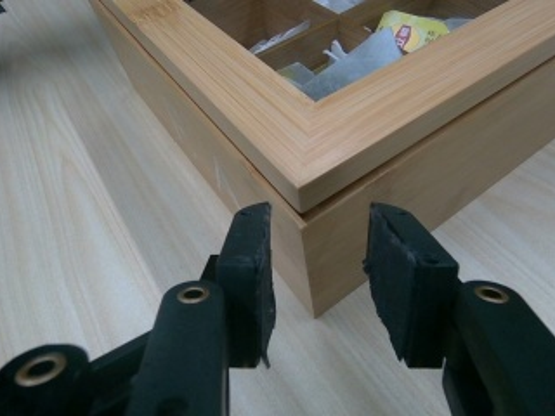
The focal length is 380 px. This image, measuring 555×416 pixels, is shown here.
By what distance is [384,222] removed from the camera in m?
0.087

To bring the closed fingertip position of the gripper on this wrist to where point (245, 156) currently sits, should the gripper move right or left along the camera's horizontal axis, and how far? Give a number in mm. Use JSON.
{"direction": "left", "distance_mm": 22}

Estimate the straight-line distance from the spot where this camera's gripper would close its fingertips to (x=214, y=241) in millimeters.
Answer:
97

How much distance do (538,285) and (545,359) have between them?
0.135 metres

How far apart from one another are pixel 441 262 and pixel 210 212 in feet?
0.511

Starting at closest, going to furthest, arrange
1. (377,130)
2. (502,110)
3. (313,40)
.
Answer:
(377,130) < (502,110) < (313,40)

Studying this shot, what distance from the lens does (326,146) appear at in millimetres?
100

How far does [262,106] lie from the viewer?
11.2cm

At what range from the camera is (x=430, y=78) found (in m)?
0.112

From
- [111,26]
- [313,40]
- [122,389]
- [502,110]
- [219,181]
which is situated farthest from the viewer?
[111,26]

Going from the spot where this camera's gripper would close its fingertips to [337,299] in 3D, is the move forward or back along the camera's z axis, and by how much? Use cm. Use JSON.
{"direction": "forward", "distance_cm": 5.2}

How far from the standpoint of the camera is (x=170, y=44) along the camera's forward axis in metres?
0.140

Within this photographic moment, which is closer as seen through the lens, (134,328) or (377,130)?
(377,130)

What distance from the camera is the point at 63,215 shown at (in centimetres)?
22.3

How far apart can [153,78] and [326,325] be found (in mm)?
142

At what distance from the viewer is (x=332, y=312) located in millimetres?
167

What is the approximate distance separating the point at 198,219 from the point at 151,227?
2.6cm

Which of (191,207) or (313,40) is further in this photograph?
(191,207)

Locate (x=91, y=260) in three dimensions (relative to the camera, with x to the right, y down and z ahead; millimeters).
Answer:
(-99, 28, 201)

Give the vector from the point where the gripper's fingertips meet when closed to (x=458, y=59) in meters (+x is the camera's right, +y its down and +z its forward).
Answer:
(0.045, -0.053, 0.004)

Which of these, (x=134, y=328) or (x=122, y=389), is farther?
(x=134, y=328)

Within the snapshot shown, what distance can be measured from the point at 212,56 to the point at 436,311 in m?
0.108

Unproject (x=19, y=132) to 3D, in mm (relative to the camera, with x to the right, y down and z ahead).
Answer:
(-187, -55, 277)

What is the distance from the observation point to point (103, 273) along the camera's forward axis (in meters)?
0.195

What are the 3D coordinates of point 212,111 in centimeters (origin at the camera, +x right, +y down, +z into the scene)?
(-2.1, -3.1, 12.2)

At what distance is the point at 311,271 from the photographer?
0.129 m

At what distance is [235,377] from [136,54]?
16.2 centimetres
